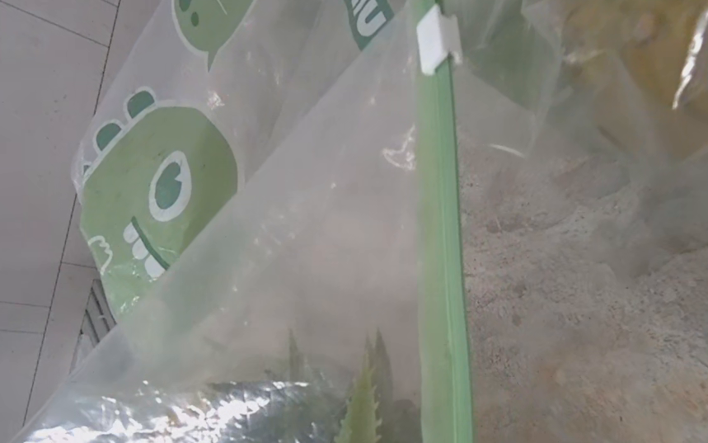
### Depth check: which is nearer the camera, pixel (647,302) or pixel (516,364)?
pixel (647,302)

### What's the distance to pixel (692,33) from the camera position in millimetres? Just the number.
120

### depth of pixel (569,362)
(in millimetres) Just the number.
231

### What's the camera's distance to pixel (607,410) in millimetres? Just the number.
213

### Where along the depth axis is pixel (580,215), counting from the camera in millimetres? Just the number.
244

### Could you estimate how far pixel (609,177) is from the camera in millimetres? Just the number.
237

